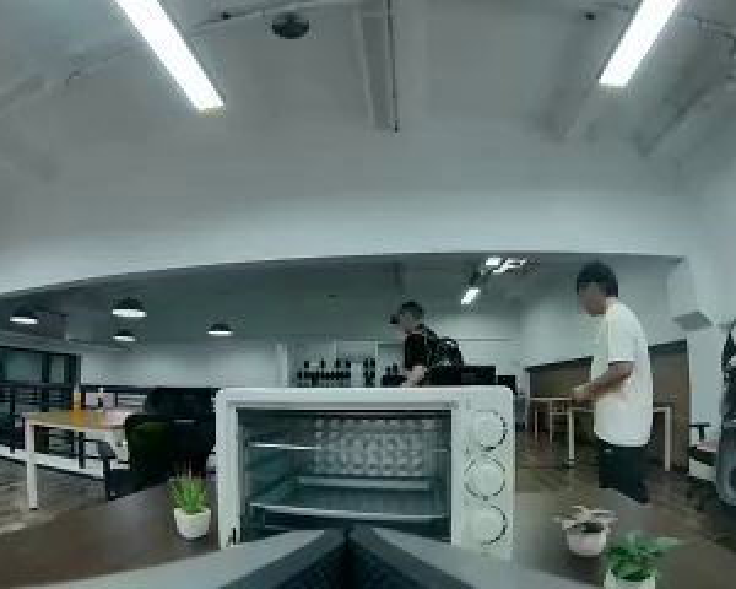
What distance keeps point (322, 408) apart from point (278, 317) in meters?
4.409

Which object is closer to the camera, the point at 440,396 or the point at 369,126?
the point at 440,396

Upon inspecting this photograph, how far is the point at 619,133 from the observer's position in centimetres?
300.8

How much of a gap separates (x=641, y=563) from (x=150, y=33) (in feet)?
8.392

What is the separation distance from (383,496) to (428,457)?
133mm

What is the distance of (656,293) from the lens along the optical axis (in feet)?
10.594

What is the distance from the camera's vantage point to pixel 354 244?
3127 millimetres

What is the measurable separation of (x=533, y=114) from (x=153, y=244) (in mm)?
3694

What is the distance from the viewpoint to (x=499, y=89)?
2868 mm

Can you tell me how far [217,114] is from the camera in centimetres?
312.8

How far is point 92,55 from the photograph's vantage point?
2.098 metres

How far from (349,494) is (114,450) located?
1796 millimetres

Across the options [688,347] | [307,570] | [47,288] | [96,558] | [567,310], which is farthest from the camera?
[567,310]

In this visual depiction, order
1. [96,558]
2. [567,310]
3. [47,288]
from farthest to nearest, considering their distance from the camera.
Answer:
1. [567,310]
2. [47,288]
3. [96,558]

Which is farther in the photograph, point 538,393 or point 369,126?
point 538,393

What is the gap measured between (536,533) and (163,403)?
156.7 centimetres

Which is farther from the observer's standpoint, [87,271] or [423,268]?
[423,268]

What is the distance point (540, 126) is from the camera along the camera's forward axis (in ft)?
10.392

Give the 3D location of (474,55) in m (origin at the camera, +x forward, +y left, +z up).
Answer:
(2.534, -0.794, 1.794)

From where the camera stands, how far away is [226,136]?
3345mm

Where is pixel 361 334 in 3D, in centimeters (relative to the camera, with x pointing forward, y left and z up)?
(467.2, 7.6, -51.1)

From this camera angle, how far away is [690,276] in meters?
2.669

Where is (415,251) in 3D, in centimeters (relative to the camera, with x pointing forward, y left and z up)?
(306.4, -39.5, 35.8)
